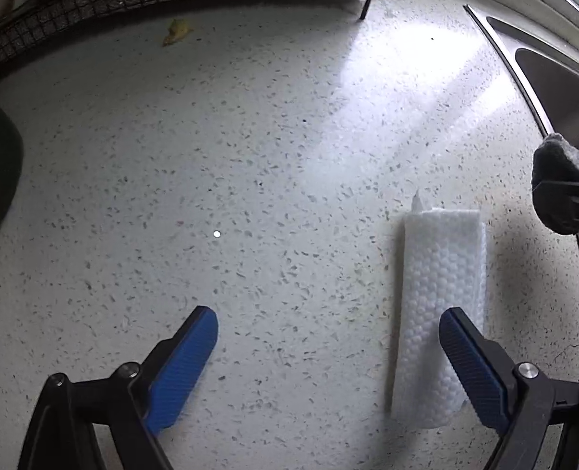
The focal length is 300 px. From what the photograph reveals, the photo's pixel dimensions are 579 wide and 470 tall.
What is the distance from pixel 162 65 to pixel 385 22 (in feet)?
0.523

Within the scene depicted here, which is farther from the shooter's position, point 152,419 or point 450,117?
point 450,117

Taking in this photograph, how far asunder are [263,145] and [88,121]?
0.105 meters

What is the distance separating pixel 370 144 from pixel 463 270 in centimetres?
7.6

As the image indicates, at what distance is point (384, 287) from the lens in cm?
12.2

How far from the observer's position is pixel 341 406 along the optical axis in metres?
0.107

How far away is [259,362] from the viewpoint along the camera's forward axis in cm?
11.0

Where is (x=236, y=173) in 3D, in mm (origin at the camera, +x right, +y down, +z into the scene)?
(-24, -27, 128)

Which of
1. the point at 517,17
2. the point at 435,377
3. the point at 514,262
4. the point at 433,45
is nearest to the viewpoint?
the point at 435,377

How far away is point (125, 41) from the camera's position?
14.2 cm

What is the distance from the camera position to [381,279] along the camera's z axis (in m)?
0.122

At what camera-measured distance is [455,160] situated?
142 mm

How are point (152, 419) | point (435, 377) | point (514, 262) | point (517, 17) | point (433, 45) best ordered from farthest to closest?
point (517, 17), point (433, 45), point (514, 262), point (435, 377), point (152, 419)

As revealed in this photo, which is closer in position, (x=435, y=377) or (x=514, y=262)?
(x=435, y=377)

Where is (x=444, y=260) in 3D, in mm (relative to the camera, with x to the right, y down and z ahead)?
(67, 11, 115)

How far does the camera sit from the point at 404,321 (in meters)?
0.116

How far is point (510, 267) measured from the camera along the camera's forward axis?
0.130m

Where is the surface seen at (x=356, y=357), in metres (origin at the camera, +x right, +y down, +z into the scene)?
(0.027, 0.051, 0.113)

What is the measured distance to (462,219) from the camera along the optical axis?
0.377ft

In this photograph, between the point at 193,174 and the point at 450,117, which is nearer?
the point at 193,174

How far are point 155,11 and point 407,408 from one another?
0.935 ft

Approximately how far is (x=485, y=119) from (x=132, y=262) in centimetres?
22.2

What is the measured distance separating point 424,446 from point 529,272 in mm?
117
